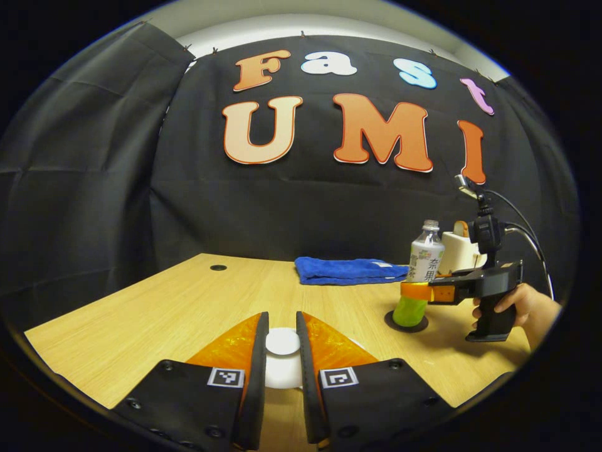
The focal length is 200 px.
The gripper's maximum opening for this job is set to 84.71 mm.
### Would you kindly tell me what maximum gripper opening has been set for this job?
The maximum gripper opening is set to 84.71 mm.

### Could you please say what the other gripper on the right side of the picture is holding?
It is holding a clear plastic bottle with a white label.

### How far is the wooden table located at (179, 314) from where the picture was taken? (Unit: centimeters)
29

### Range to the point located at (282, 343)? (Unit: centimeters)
10

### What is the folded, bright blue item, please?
A folded cloth or towel

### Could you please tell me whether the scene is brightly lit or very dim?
Brightly lit

